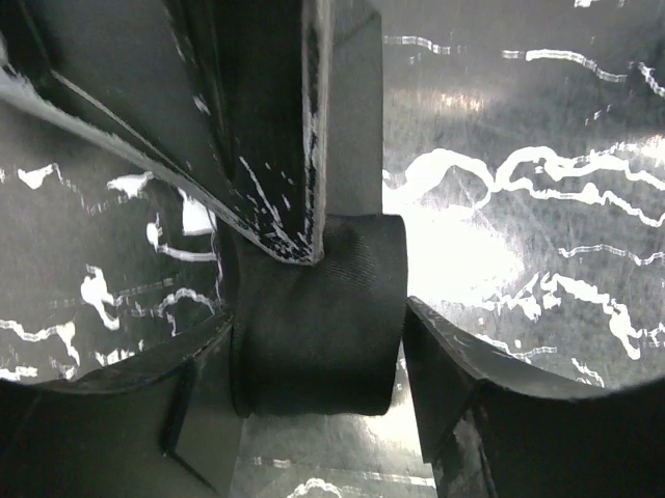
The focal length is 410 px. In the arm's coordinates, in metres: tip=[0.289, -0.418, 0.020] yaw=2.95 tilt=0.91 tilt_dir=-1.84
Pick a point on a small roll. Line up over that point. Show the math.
Small roll: pixel (313, 312)
Spot straight below the gripper: (328, 305)
Offset right in the image: about -0.007 m
Offset up in the image: about 0.000 m
Image right, in the arm's axes = (cos(yaw), sin(yaw)) = (cos(2.95), sin(2.95)) = (-0.982, 0.190)
Image up, in the arm's axes = (-sin(yaw), cos(yaw)) = (-0.190, -0.982)
Move = offset right * image right + offset up * image up = -0.007 * (-0.982, 0.190) + 0.000 * (-0.190, -0.982) = (0.007, -0.001) m
Target = tip + move = (0.289, -0.418) + (0.007, -0.001) = (0.296, -0.419) m
Length of the move = sqrt(0.007^2 + (-0.001)^2) = 0.007 m
Already lined up (within 0.02 m)? 0.007 < 0.02, so yes
